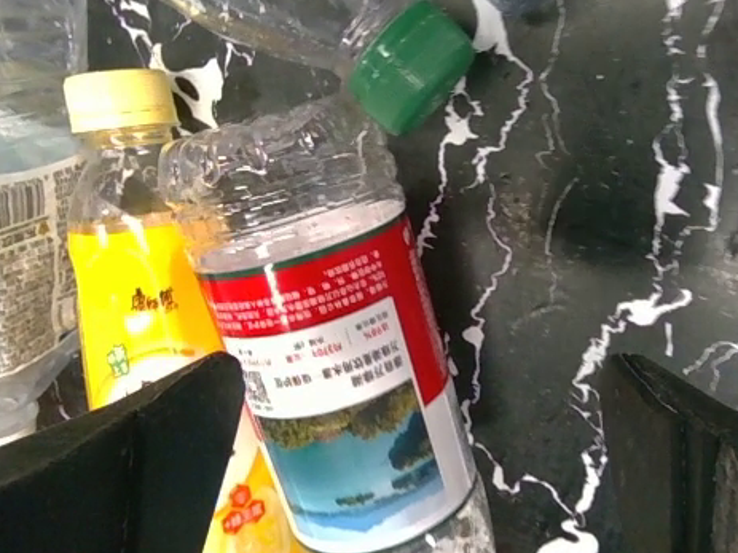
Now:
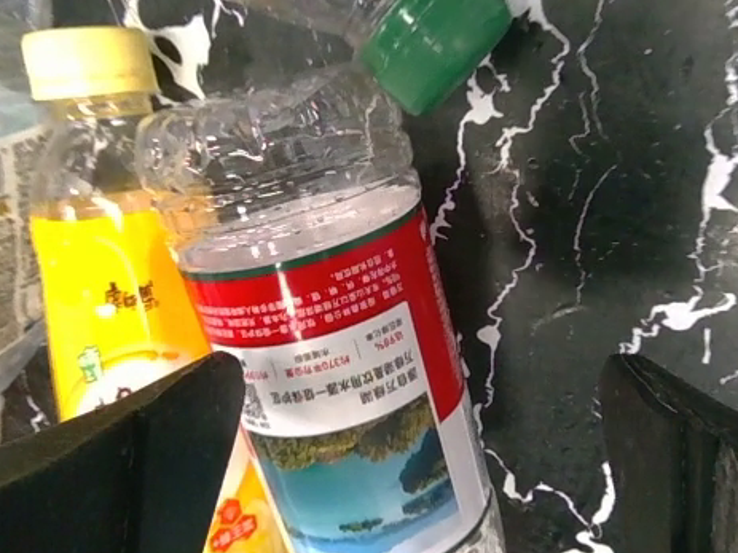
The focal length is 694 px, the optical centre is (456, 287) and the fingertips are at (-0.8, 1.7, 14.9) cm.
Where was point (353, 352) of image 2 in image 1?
[345, 340]
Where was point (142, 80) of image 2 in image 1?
[164, 114]
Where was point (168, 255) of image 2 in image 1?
[185, 261]
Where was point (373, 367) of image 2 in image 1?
[362, 354]
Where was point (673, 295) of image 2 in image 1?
[635, 293]
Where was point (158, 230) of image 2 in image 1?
[177, 240]
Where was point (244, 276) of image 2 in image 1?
[249, 274]
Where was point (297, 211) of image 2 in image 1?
[295, 217]
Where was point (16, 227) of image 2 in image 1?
[55, 245]
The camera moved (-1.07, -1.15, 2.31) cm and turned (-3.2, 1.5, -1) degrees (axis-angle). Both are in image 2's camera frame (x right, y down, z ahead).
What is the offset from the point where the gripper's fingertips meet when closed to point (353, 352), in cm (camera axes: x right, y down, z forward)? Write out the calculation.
Match in image 1: (345, 340)
Lens distortion: small
Corrected for the turn = (345, 340) rotated by (3.2, -1.5, 1) degrees = (326, 299)
Parallax in y = 299 − 352 = -53 px
Pixels from centre = 299 − 287 = 12 px
Depth = (focal length × move down − pixels from centre × move ahead) / parallax = (694 × (-1.15) − 12 × 2.31) / (-53) = (-798.1 − 27.72) / (-53) = -825.82 / (-53) = 15.6 cm
Right of the camera = (x − centre x) × depth / focal length = (353 − 456) × 15.6 / 694 = -2.3 cm
Down from the camera = (y − centre y) × depth / focal length = (352 − 287) × 15.6 / 694 = 1.5 cm
From the fingertips = (right, down, depth) − fingertips = (-2.3, 1.5, 15.6) − (-0.8, 1.7, 14.9) = (-1.5, -0.2, 0.7) cm
Is that point where the fingertips would close? maybe
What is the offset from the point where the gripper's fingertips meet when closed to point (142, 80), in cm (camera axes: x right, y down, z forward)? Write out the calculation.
Match in image 1: (164, 114)
Lens distortion: small
Corrected for the turn = (164, 114) rotated by (3.2, -1.5, 1) degrees = (141, 65)
Parallax in y = 65 − 80 = -15 px
Pixels from centre = 65 − 287 = -222 px
Depth = (focal length × move down − pixels from centre × move ahead) / parallax = (694 × (-1.15) − (-222) × 2.31) / (-15) = (-798.1 − (-512.82)) / (-15) = -285.28 / (-15) = 19.0 cm
Right of the camera = (x − centre x) × depth / focal length = (142 − 456) × 19.0 / 694 = -8.6 cm
Down from the camera = (y − centre y) × depth / focal length = (80 − 287) × 19.0 / 694 = -5.7 cm
From the fingertips = (right, down, depth) − fingertips = (-8.6, -5.7, 19.0) − (-0.8, 1.7, 14.9) = (-7.8, -7.4, 4.1) cm
Is that point where the fingertips would close? no
